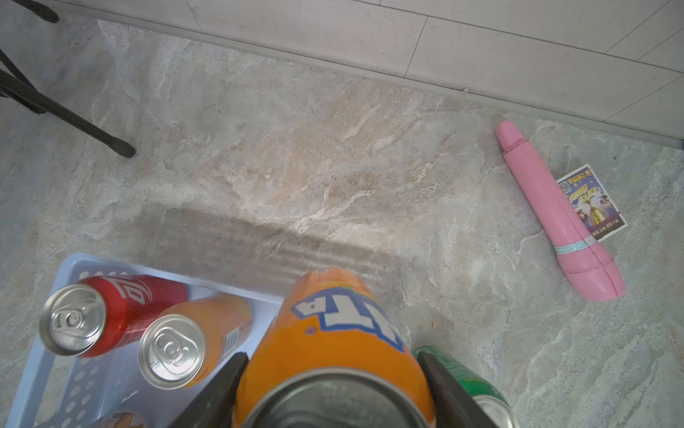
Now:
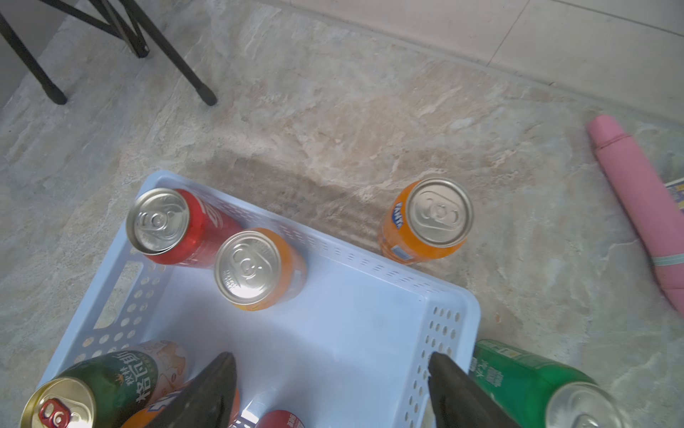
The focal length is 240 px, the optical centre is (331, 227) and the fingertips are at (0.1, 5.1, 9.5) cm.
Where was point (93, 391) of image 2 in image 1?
out of view
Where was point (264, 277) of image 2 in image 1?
[191, 356]
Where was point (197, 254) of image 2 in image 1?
[128, 336]
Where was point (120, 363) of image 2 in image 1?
out of view
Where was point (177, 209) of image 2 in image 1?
[93, 303]
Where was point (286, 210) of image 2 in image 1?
[225, 255]
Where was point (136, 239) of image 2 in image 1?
[54, 342]
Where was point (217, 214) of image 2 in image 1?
[144, 289]
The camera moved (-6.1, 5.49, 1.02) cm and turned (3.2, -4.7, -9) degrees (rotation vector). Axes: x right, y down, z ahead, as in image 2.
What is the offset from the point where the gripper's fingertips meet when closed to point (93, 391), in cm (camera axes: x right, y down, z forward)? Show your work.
Same point in image 1: out of view, so can't triangulate
Depth ≈ 18.4 cm
Right of the camera ≈ -18.3 cm
Down from the camera ≈ 11.7 cm
From the fingertips = (right, down, depth) − fingertips = (-18.3, 11.7, 18.4) − (0.1, 5.1, 9.5) = (-18.4, 6.6, 8.9) cm
Between the fingers? no
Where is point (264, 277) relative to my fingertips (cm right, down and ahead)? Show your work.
Same point in image 1: (191, 356)
Lens distortion: small
Without the rotation = (191, 356) rotated by (-3.2, 4.7, 9) degrees = (194, 345)
Disparity in x = 194 − 264 = -70 px
Pixels from centre = 194 − 331 = -137 px
Depth = (focal length × move right − pixels from centre × move ahead) ÷ disparity = (240 × (-6.1) − (-137) × 1.02) ÷ (-70) = (-1464 − (-139.74)) ÷ (-70) = -1324.26 ÷ (-70) = 18.9 cm
Right of the camera ≈ -5.2 cm
Down from the camera ≈ 3.7 cm
From the fingertips = (right, down, depth) − fingertips = (-5.2, 3.7, 18.9) − (0.1, 5.1, 9.5) = (-5.3, -1.4, 9.4) cm
Between the fingers? no
